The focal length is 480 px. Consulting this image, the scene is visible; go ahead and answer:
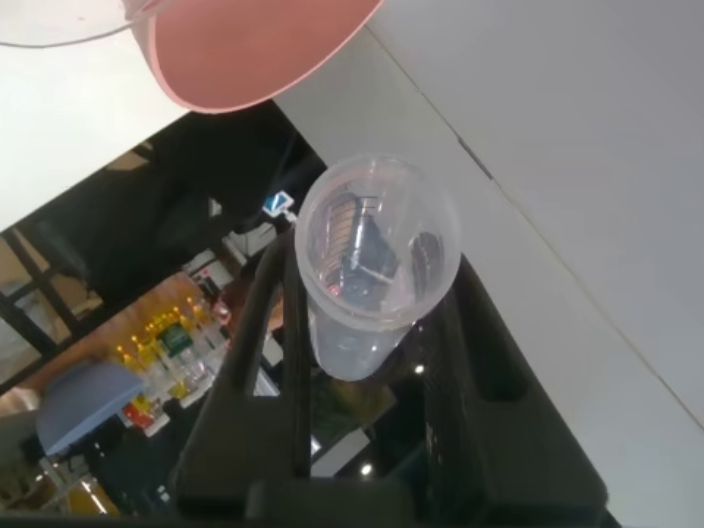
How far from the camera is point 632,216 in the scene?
344 mm

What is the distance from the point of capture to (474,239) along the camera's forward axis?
451 millimetres

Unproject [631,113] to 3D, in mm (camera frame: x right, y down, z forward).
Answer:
(177, -95, 312)

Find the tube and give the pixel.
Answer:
(373,264)

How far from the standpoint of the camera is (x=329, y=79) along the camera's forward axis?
1.586ft

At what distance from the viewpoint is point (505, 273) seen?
44.6 centimetres

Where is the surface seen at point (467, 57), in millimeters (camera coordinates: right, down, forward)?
(85, -153, 361)

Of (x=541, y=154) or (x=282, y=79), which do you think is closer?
(x=282, y=79)

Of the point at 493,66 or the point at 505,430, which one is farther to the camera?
the point at 493,66

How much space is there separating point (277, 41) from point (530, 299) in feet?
1.026

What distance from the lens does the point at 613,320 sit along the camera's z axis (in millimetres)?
396

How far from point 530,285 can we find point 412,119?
18.1 centimetres

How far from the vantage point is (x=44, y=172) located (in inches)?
11.72

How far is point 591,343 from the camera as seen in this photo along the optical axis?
1.382 feet

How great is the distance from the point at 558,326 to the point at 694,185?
0.543 feet

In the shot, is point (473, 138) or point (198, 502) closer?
point (198, 502)

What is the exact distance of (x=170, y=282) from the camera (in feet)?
3.248
